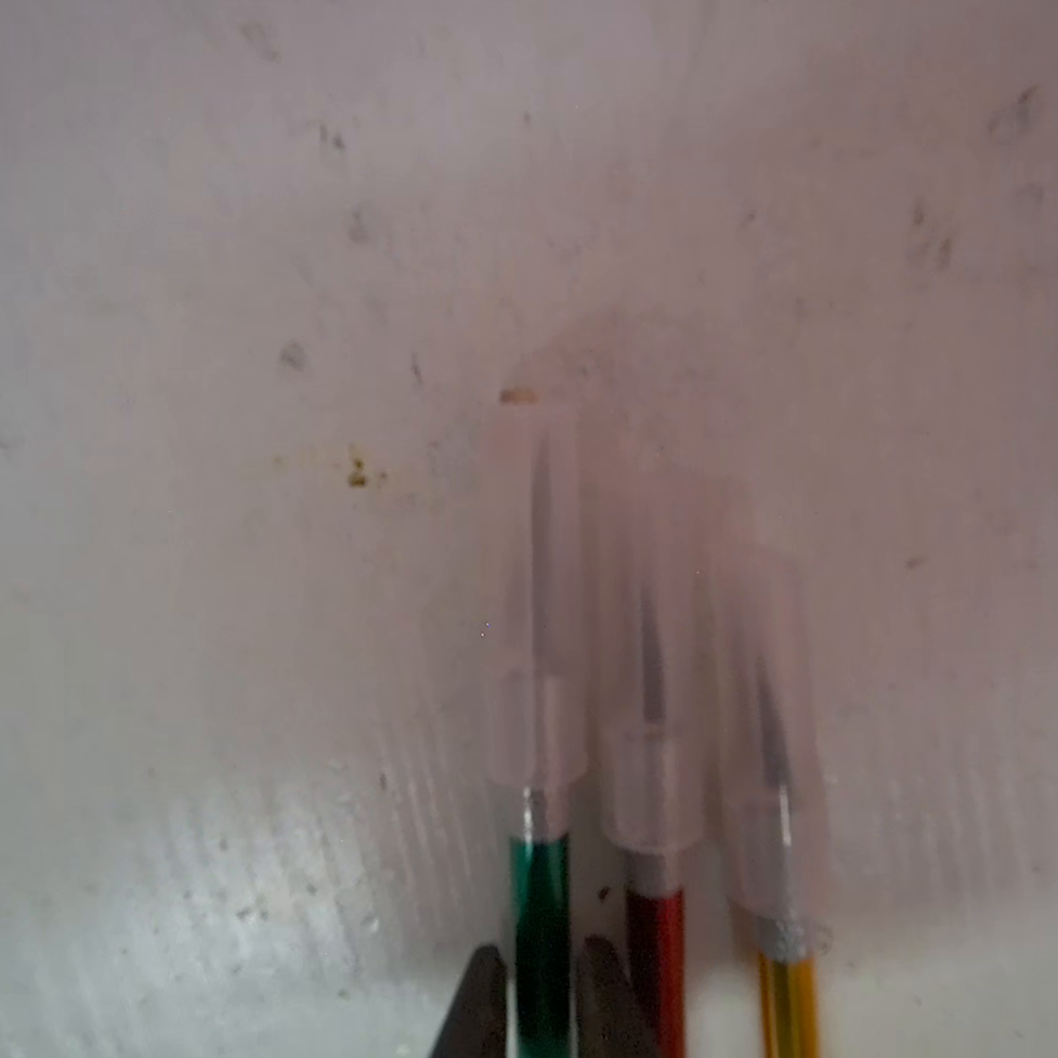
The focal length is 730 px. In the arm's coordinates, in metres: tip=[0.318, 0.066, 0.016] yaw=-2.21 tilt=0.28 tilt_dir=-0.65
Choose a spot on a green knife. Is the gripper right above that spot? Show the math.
Green knife: at (545, 1045)
Spot straight below the gripper: (553, 983)
Offset right in the image ~ -0.001 m
Offset up in the image ~ -0.003 m
Image right, in the arm's axes = (cos(yaw), sin(yaw)) = (cos(-2.21), sin(-2.21)) = (-0.597, -0.803)
Image up, in the arm's axes = (-sin(yaw), cos(yaw)) = (0.803, -0.597)
Move = offset right * image right + offset up * image up = -0.001 * (-0.597, -0.803) + (-0.003) * (0.803, -0.597) = (-0.002, 0.003) m
Target = tip + move = (0.318, 0.066) + (-0.002, 0.003) = (0.316, 0.069) m
Distance to move = sqrt((-0.002)**2 + 0.003**2) = 0.004 m
Lined up (within 0.02 m)? 0.004 < 0.02, so yes
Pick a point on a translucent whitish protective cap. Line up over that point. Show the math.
Translucent whitish protective cap: at (533, 640)
Spot straight below the gripper: (553, 983)
Offset right in the image ~ -0.003 m
Offset up in the image ~ 0.041 m
Image right, in the arm's axes = (cos(yaw), sin(yaw)) = (cos(-2.21), sin(-2.21)) = (-0.597, -0.803)
Image up, in the arm's axes = (-sin(yaw), cos(yaw)) = (0.803, -0.597)
Move = offset right * image right + offset up * image up = -0.003 * (-0.597, -0.803) + 0.041 * (0.803, -0.597) = (0.035, -0.022) m
Target = tip + move = (0.318, 0.066) + (0.035, -0.022) = (0.353, 0.044) m
Distance to move = sqrt(0.035**2 + (-0.022)**2) = 0.041 m
Lined up to begin with (within 0.02 m)? 0.041 >= 0.02, so no
